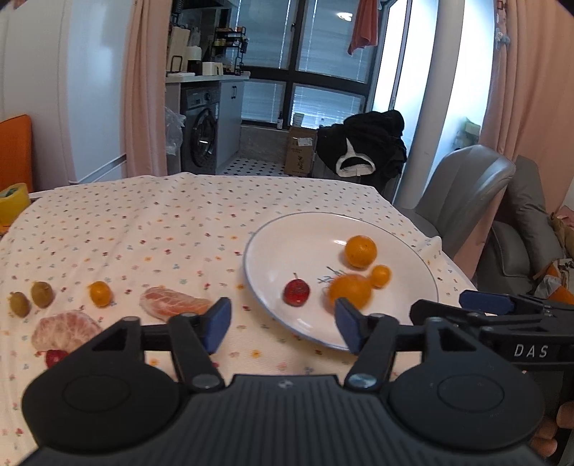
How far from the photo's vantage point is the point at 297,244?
0.313m

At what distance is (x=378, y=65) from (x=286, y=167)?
1363 millimetres

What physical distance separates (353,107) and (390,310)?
2.668m

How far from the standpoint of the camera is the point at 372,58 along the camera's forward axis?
6.768ft

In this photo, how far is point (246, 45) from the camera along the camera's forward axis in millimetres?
2118

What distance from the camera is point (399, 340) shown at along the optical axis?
0.085m

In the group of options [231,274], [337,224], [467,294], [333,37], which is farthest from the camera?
[333,37]

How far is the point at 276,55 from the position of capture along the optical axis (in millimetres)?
2233

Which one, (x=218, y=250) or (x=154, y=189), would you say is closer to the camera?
(x=218, y=250)

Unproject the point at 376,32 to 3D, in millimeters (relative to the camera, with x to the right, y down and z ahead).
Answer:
(673, -1517, 1426)

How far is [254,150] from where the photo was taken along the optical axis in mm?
2703

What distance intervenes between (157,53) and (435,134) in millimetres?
1317

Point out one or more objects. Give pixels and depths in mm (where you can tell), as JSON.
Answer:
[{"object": "small red fruit", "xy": [55, 356]}, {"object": "table", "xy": [143, 222], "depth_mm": 326}]

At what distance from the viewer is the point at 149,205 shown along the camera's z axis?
1.176 feet

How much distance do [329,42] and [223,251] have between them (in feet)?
8.796

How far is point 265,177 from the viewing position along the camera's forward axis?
519mm

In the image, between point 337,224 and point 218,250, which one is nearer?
point 218,250

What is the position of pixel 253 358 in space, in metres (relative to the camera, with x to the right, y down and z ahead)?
(-0.025, 0.095, 0.199)
